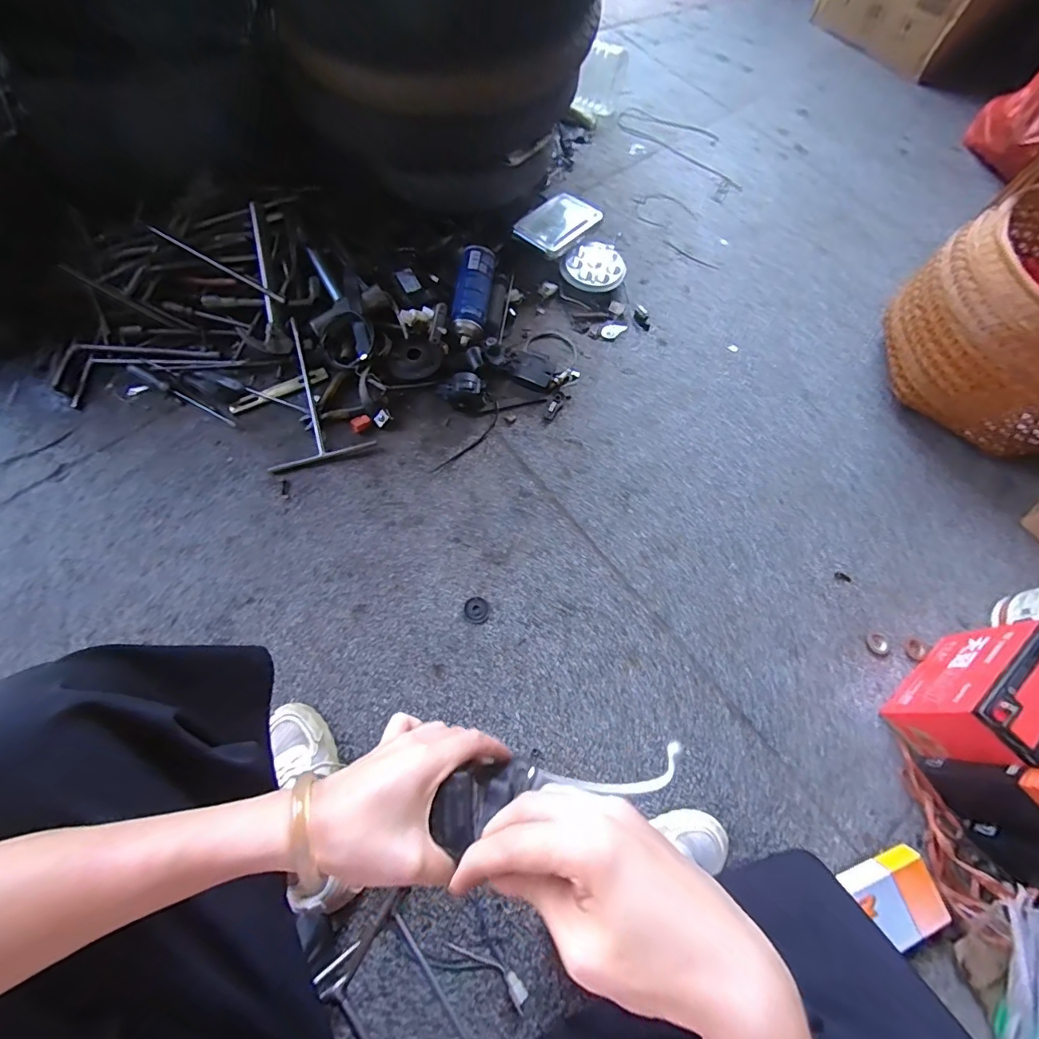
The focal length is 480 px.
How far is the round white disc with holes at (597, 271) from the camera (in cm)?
99.9
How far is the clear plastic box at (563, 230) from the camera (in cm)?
99.7
